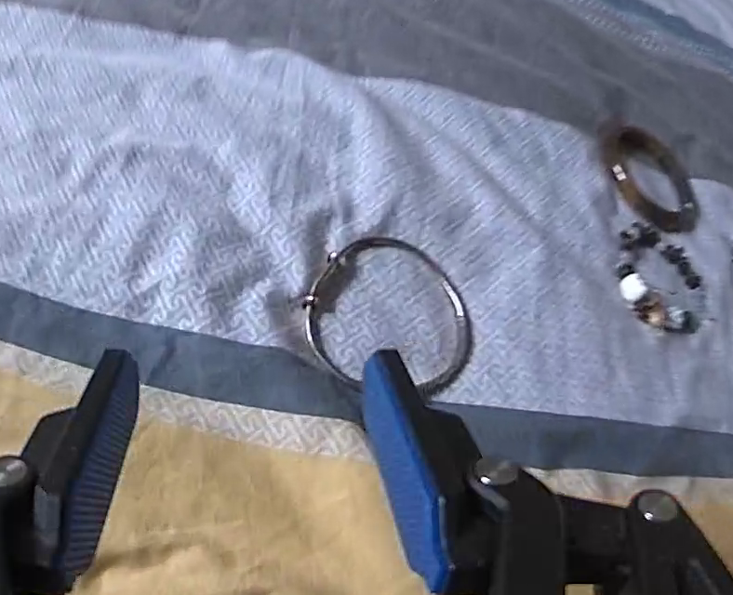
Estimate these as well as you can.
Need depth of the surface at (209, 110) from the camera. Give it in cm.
25.8 cm.
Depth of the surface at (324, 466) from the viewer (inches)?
7.6 in.
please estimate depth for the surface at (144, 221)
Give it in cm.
22.1 cm.
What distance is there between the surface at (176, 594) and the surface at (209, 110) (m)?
0.213 m.
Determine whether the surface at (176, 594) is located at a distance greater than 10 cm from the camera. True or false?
True.
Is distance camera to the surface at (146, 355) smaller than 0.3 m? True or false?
True.
